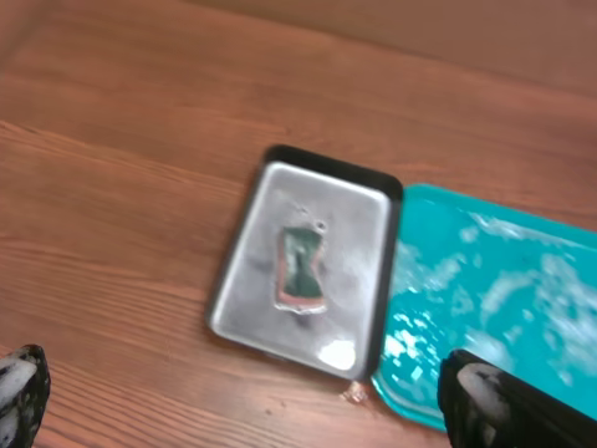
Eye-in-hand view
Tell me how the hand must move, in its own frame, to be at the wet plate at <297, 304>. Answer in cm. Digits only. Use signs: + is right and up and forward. [5.9, -20.9, 30.1]
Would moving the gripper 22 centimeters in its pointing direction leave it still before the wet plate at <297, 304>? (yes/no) yes
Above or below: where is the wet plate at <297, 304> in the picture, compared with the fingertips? above
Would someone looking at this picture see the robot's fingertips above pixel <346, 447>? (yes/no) yes
